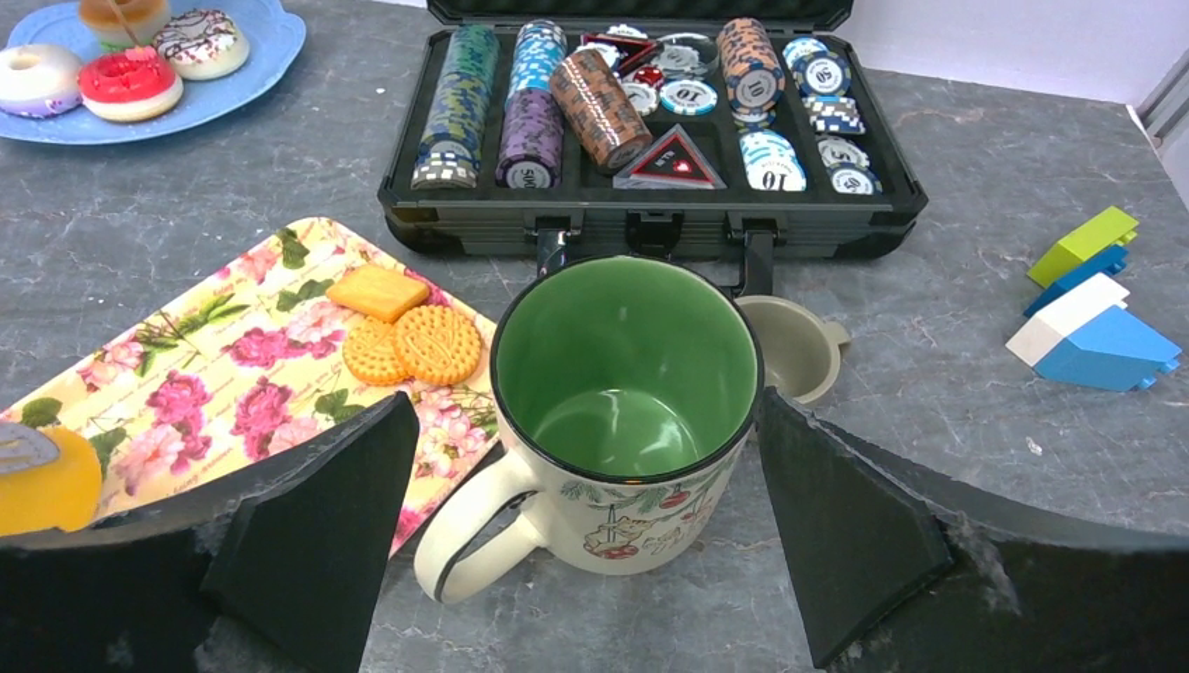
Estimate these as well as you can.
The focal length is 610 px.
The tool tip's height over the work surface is 16.2 centimeters.
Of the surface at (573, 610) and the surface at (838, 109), the surface at (573, 610) is lower.
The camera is 29.2 centimeters above the work surface.
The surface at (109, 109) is 2.2 centimeters above the work surface.
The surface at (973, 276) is 0.0 centimeters above the work surface.
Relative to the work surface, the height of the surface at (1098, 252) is 3.1 centimeters.
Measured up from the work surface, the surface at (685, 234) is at 3.4 centimeters.
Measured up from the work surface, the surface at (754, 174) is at 4.7 centimeters.
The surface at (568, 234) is 4.4 centimeters above the work surface.
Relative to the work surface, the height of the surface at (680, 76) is 5.5 centimeters.
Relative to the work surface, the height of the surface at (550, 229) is 4.5 centimeters.
